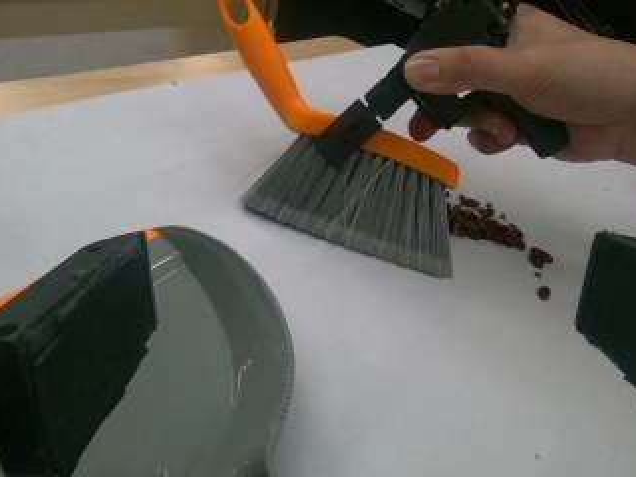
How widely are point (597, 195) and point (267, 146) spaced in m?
0.313

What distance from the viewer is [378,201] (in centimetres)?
27.8

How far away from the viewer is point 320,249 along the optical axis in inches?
10.93

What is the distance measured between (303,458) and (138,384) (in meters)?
0.077

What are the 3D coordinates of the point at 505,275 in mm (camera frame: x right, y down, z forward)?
(128, 25, 293)

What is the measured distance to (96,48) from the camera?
1.425m

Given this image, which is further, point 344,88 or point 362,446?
point 344,88

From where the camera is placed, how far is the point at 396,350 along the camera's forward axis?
228 millimetres

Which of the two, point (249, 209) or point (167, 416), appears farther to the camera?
point (249, 209)

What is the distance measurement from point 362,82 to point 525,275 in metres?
0.327

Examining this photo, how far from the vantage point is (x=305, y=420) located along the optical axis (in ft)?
0.623

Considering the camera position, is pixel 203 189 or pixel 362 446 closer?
pixel 362 446

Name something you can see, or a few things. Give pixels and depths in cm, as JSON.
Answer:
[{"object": "brush", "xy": [366, 187], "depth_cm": 27.9}]

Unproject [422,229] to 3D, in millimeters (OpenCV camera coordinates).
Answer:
(67, -6, 277)

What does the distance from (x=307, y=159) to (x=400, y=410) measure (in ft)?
0.527

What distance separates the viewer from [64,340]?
0.060m

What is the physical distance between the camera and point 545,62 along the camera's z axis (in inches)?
8.64

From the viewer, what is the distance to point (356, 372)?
0.701 ft
